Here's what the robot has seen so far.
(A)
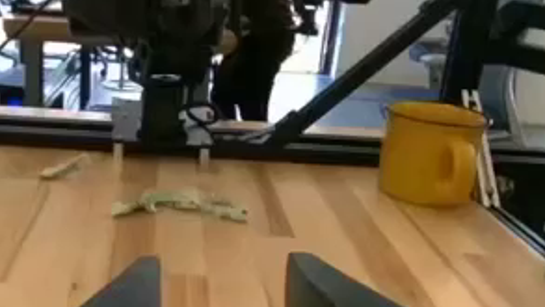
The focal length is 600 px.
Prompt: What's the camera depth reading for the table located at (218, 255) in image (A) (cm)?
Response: 52

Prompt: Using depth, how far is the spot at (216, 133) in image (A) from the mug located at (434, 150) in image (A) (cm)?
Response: 27

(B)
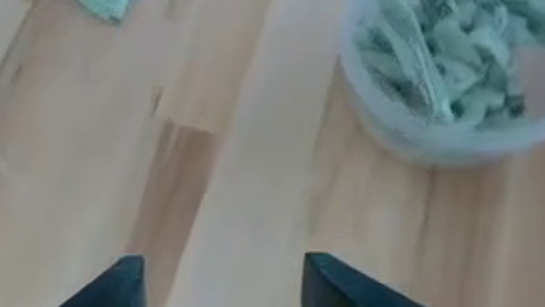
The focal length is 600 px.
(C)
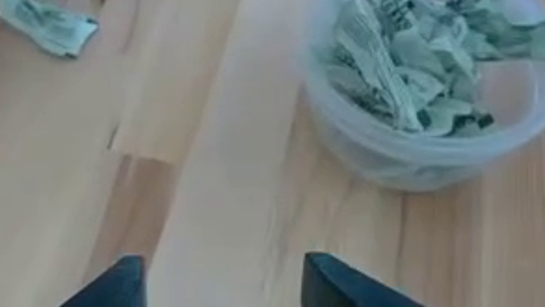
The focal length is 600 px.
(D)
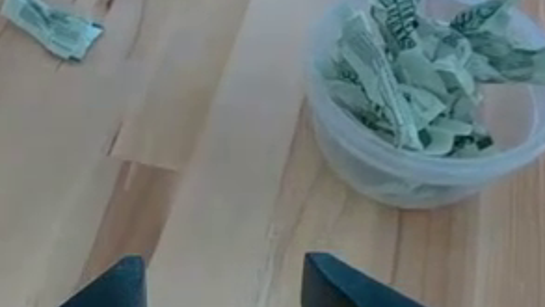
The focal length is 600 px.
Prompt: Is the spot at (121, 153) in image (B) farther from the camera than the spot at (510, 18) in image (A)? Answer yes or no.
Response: No.

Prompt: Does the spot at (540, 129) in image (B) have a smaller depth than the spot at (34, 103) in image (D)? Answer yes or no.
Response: Yes.

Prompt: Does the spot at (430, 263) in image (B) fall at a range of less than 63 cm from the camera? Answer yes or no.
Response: Yes.

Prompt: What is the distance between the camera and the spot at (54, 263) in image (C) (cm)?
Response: 24

